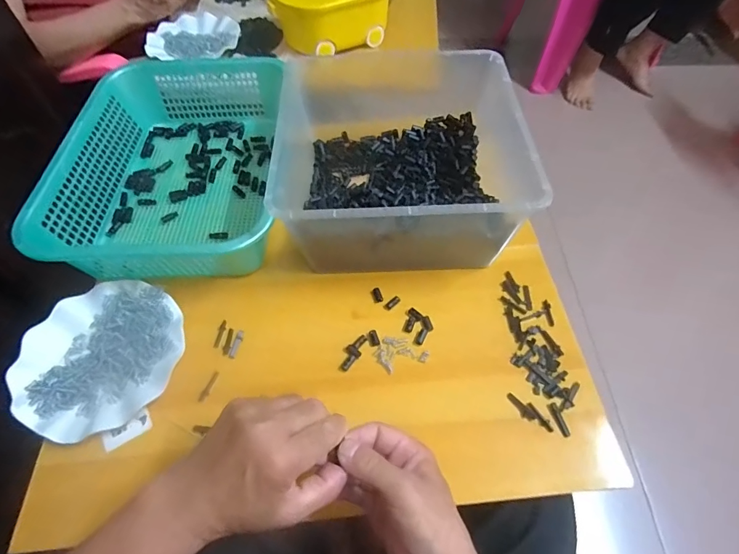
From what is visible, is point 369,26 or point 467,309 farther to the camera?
point 369,26

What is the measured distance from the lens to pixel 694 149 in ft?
4.53

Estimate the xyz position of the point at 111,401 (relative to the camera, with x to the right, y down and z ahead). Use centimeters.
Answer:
(-28.2, 13.5, 45.5)

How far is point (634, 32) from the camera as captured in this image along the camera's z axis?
1.46m

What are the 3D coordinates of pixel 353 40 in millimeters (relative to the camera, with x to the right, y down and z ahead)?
(-32, -474, 837)

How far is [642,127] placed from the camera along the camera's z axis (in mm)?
1474

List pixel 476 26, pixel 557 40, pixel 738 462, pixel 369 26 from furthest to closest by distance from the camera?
pixel 476 26
pixel 557 40
pixel 738 462
pixel 369 26

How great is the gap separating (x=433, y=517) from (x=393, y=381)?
186 millimetres

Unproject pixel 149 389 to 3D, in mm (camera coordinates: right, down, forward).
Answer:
(-243, 124, 462)

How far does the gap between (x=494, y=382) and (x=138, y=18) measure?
0.96 m

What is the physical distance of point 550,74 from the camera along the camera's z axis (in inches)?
59.93

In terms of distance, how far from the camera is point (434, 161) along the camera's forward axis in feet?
2.08

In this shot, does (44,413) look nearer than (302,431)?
No

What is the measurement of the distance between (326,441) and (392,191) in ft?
1.19

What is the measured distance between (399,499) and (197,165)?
568mm

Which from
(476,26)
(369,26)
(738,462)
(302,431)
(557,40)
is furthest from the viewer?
(476,26)

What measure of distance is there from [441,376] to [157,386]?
31.7 cm

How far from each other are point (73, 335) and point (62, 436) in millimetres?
126

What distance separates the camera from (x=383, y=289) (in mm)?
531

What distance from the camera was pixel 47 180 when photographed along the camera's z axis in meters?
0.52

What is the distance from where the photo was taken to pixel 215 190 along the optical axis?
24.81 inches

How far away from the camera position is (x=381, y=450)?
0.35 meters

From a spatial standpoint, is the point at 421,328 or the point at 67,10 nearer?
the point at 421,328
